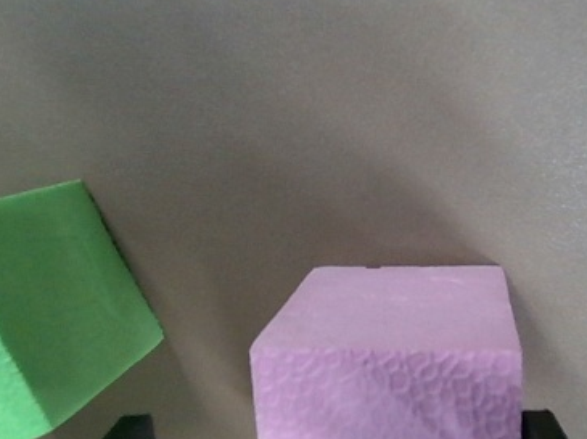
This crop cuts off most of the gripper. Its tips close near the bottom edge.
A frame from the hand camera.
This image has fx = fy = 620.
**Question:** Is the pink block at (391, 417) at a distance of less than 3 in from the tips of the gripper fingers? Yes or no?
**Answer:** Yes.

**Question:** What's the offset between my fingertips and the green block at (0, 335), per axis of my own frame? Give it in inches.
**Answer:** 3.2 in to the left, 1.0 in up and 0.4 in back to get there.

